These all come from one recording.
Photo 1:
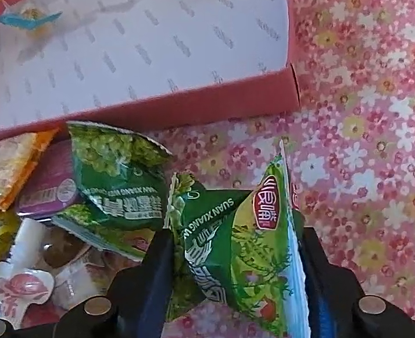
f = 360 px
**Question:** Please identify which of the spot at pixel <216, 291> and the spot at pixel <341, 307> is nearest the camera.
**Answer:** The spot at pixel <341, 307>

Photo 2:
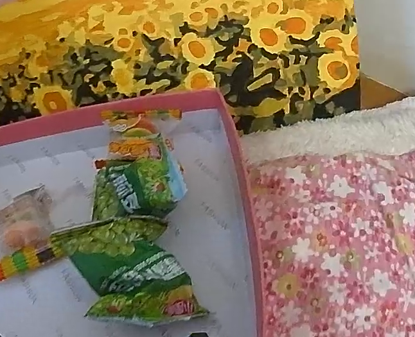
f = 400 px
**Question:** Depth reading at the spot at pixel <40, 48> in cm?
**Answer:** 23.7 cm

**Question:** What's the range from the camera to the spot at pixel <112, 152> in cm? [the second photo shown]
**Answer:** 22.6 cm

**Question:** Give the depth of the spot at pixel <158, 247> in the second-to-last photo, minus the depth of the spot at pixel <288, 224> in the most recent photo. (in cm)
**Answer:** -10.2 cm

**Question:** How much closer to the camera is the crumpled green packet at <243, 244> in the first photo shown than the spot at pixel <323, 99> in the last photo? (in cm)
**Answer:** 17.7 cm

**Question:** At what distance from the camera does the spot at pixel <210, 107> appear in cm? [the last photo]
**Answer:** 25.4 cm

